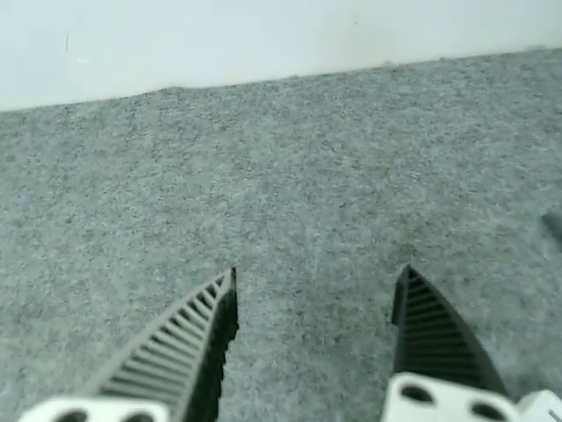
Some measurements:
Estimate depth: the white wall at (x=263, y=35). Give it in inches. A rough figure will do. Answer in a sentence. I'd estimate 12in.
For this image, determine the depth of the spot at pixel (x=179, y=191). Give it in inches. A rough figure will do. Tell me briefly. About 11in.
Please determine how far apart the spot at pixel (x=226, y=233) and the white wall at (x=263, y=35) are. Give it in inches. A rough figure will do. Tell me briefly. Close to 7in.
Out of the spot at pixel (x=7, y=58) and the spot at pixel (x=421, y=368), which is closer in? Answer in a sentence. The spot at pixel (x=421, y=368) sits closer.
